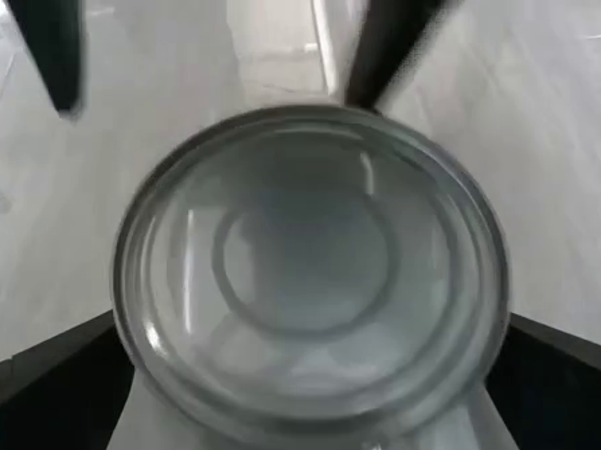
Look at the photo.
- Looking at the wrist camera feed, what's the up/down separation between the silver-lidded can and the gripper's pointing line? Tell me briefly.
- Offset is 1.8 cm up.
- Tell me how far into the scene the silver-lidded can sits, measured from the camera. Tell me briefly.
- 9.2 cm, roughly.
